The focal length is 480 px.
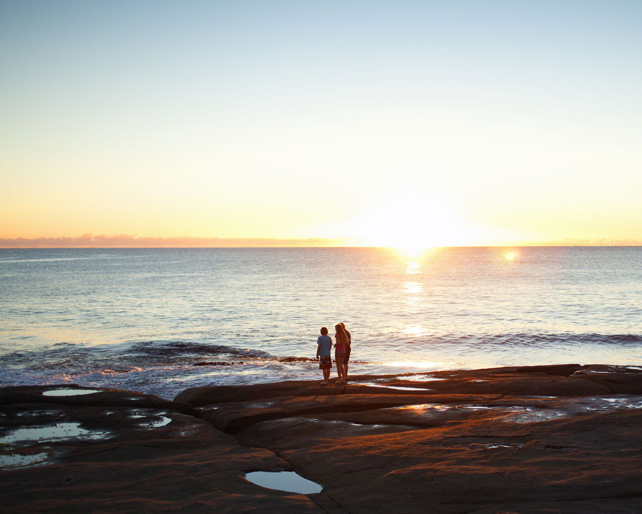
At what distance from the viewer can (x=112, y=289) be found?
6832 centimetres

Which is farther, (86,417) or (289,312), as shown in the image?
(289,312)

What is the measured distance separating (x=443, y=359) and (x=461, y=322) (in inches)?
553

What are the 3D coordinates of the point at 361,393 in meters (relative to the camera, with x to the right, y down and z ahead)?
(1.31, 4.47, 15.55)

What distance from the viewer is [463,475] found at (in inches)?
321

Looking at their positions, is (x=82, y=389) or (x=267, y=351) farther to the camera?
(x=267, y=351)

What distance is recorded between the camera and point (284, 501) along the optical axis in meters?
7.77

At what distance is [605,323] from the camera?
39.9 metres

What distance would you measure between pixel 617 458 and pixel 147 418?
1144 cm

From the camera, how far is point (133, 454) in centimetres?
1050

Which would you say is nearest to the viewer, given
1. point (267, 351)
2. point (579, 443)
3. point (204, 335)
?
point (579, 443)

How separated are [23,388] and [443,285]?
69705mm

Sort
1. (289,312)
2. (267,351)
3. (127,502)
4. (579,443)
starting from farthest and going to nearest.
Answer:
1. (289,312)
2. (267,351)
3. (579,443)
4. (127,502)

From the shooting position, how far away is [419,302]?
55647mm

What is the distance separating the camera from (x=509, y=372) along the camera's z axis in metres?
19.5

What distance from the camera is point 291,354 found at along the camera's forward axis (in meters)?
29.2

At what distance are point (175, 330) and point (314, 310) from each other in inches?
604

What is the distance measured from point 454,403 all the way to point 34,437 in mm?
11171

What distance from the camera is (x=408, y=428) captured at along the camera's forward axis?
11727 millimetres

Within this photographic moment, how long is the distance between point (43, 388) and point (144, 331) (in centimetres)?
1999

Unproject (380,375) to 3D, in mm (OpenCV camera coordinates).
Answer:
(2548, 5113, 20579)

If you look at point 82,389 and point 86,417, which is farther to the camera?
point 82,389

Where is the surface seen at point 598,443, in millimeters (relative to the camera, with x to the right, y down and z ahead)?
(5446, 3673, 9423)
